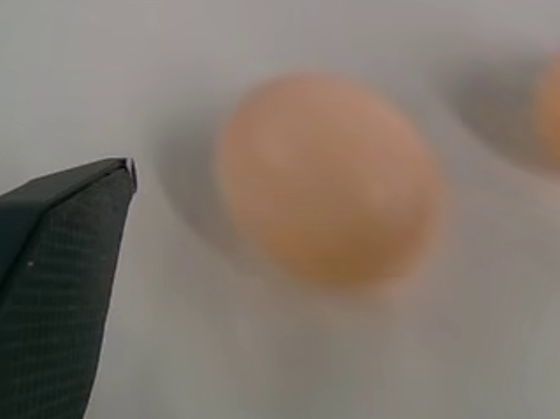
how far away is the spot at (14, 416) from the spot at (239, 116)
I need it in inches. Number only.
3.3
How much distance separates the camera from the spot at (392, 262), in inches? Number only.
5.2
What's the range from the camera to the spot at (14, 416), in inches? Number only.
2.7
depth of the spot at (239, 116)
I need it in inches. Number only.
5.6
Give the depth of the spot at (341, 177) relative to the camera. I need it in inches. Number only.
5.1
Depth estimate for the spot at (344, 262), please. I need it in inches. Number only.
5.1
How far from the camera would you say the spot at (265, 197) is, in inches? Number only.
5.1
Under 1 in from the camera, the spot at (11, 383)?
Nope
